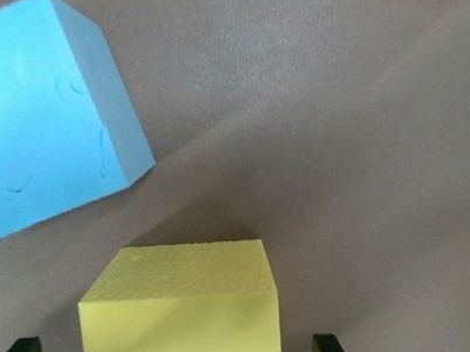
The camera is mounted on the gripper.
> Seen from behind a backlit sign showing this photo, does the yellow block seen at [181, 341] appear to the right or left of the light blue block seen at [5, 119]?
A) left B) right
A)
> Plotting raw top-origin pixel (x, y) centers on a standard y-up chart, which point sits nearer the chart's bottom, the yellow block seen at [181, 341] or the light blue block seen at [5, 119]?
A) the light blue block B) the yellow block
A)
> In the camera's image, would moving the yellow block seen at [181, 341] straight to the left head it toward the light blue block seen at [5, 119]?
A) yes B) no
A)
